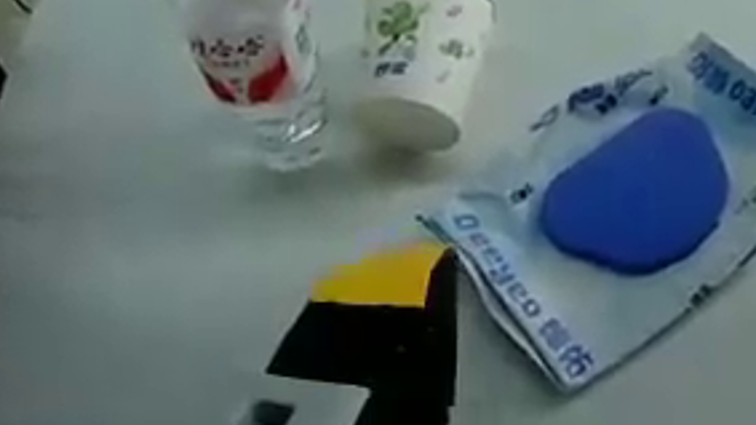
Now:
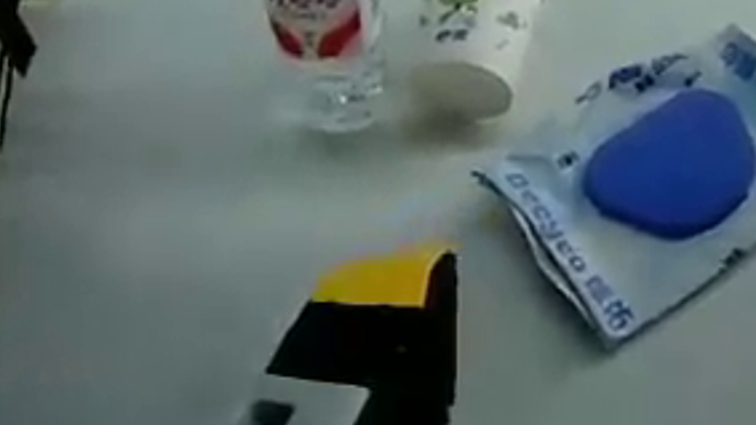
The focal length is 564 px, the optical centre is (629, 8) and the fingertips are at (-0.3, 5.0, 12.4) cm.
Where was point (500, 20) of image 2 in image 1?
[442, 49]
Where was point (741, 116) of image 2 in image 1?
[711, 135]
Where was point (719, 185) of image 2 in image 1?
[687, 214]
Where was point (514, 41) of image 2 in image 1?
[457, 71]
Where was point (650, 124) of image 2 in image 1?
[613, 149]
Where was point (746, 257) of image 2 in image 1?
[714, 294]
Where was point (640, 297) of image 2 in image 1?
[601, 340]
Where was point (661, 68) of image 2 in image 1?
[624, 86]
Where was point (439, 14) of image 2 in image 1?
[378, 46]
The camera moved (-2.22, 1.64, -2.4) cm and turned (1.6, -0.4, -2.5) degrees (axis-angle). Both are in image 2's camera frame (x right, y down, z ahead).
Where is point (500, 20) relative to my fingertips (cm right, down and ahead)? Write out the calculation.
Same point in image 1: (442, 49)
Lens distortion: too large to triangulate
Depth by eye ≈ 28.1 cm
Right of the camera = (x - centre x) × depth / focal length = (500 - 629) × 28.1 / 564 = -6.4 cm
Down from the camera = (y - centre y) × depth / focal length = (20 - 8) × 28.1 / 564 = 0.6 cm
Offset = (right, down, depth) - fingertips = (-6.4, 0.6, 28.1) - (-0.3, 5.0, 12.4) = (-6.1, -4.4, 15.7) cm
Between the fingers? no
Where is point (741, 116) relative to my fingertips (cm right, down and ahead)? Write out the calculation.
Same point in image 1: (711, 135)
Lens distortion: small
Corrected for the turn = (711, 135) rotated by (-1.6, 0.4, 2.5) degrees = (710, 155)
Parallax in y = 155 - 116 = 39 px
Pixels from centre = 155 - 8 = 147 px
Depth = (focal length × move down - pixels from centre × move ahead) / parallax = (564 × 1.64 - 147 × (-2.4)) / 39 = (924.96 - (-352.8)) / 39 = 1277.76 / 39 = 32.8 cm
Right of the camera ≈ 6.7 cm
Down from the camera ≈ 6.4 cm
Offset = (right, down, depth) - fingertips = (6.7, 6.4, 32.8) - (-0.3, 5.0, 12.4) = (7.0, 1.4, 20.4) cm
Between the fingers? no
